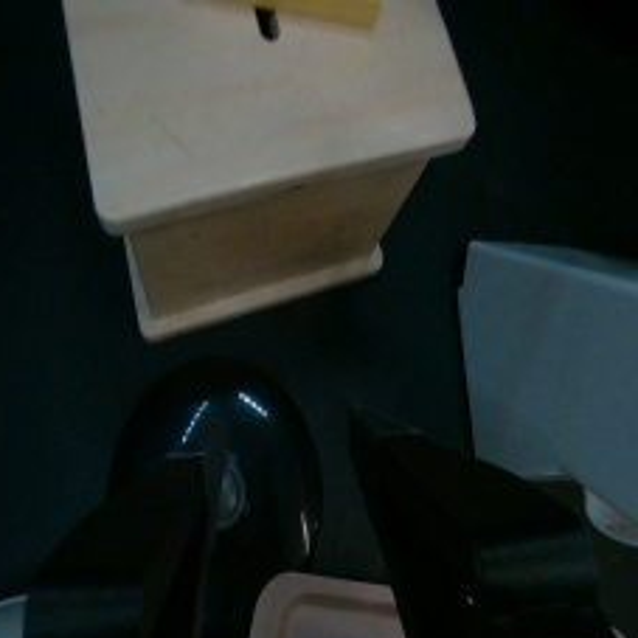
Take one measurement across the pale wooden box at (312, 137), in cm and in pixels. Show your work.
Actual size ≈ 14.4 cm
Edges: (92, 173), (469, 112)
Size in the image = √((469 - 92)² + (173 - 112)²) = 382 px
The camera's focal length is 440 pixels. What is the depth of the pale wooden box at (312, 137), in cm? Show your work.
Distance = focal length · actual size / size in the image = 440 · 14.4 / 382 = 16.6 cm
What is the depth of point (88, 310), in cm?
25.2
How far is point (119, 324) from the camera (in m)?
0.252
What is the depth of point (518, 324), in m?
0.230
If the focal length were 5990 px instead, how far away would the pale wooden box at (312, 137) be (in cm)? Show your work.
Distance = focal length · actual size / size in the image = 5990 · 14.4 / 382 = 225.8 cm
